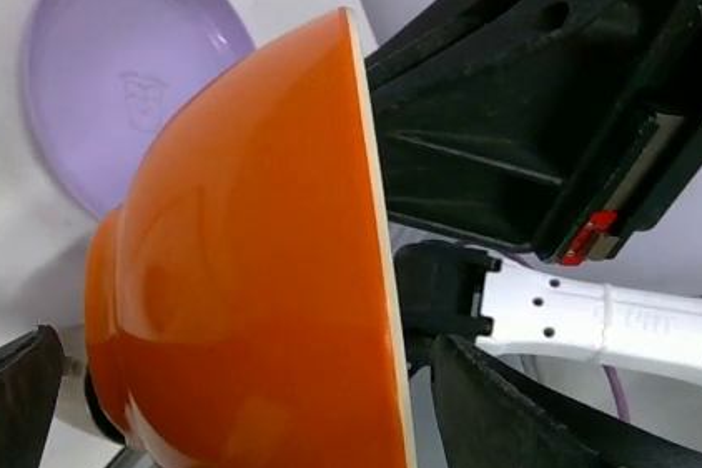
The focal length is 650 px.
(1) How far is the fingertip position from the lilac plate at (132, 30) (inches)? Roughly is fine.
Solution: The gap is 14 in.
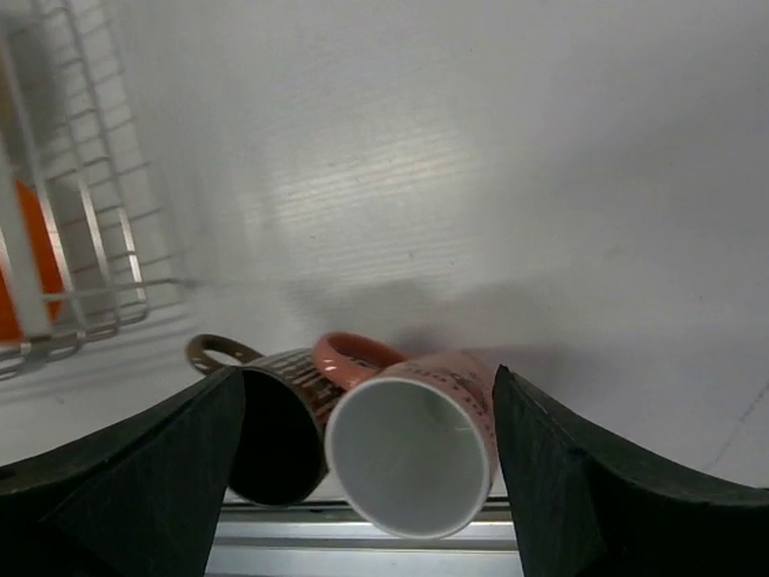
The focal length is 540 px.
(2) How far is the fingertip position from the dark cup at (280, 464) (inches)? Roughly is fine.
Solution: The gap is 5 in.
